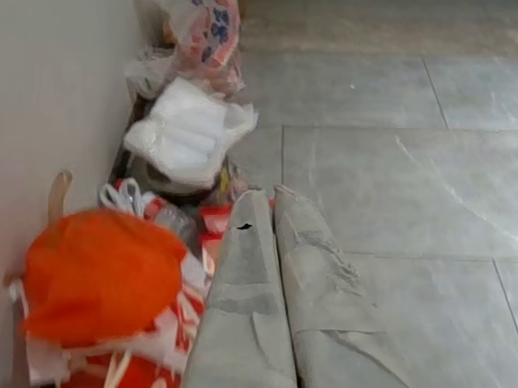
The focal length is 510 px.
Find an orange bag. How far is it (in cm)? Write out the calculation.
Position in the image: (102, 261)
Endpoints: (25, 270), (179, 290)
Span in pixels = sqrt((179 - 25)^2 + (290 - 270)^2) = 155 px
Physical span ≈ 19.0 cm
Depth = focal length * physical span / span in pixels = 510 * 19.0 / 155 = 62.5 cm
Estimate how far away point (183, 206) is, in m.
1.03
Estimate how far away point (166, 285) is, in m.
0.63
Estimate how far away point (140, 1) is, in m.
1.22
